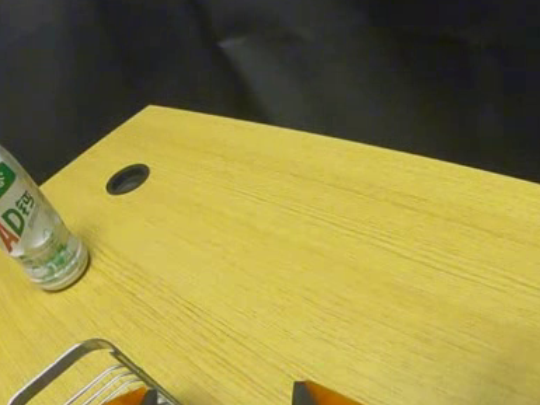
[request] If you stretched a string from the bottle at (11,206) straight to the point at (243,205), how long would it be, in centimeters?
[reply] 20.7 centimeters
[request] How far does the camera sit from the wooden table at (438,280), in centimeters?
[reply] 28.9 centimeters
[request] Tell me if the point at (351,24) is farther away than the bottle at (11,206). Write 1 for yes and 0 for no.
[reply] 1
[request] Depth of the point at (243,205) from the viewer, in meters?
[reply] 0.429 meters
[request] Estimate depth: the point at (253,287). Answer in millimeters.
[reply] 337 millimeters
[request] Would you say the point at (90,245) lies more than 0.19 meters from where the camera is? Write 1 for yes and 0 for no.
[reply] 1
